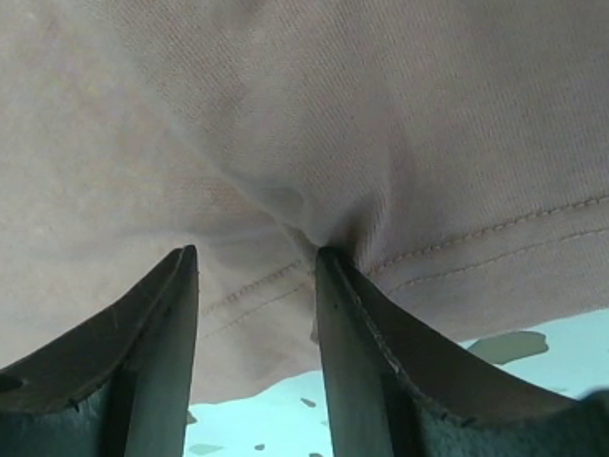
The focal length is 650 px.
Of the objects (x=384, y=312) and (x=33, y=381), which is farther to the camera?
(x=384, y=312)

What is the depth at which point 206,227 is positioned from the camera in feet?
0.505

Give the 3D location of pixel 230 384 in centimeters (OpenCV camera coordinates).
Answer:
(-2.2, 4.7, 19.9)

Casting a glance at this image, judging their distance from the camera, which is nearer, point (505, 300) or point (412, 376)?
point (412, 376)

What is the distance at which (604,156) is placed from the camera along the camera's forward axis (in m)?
0.119

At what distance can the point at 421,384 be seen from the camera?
7.4 cm

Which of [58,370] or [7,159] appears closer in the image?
[58,370]

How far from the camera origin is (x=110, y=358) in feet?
0.273

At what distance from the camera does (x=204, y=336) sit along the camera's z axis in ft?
0.598

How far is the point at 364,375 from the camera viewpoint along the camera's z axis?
0.274 feet

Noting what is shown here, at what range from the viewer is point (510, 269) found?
5.40 inches

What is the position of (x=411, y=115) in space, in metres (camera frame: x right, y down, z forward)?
(0.020, -0.021, 0.121)

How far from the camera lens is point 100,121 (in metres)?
0.138

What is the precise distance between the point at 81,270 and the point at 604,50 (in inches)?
5.37

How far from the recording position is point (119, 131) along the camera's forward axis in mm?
139

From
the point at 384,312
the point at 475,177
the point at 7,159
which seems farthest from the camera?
the point at 7,159

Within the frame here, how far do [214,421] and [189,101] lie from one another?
0.435 feet

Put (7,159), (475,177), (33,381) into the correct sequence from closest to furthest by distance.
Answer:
1. (33,381)
2. (475,177)
3. (7,159)

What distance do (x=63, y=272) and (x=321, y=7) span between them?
11.1 cm

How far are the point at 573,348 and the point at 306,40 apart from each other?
0.102m

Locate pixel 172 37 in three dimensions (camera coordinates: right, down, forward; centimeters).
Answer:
(-2.4, -3.5, 11.7)

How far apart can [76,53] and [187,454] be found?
6.64 inches

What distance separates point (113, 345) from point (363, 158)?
2.42 inches
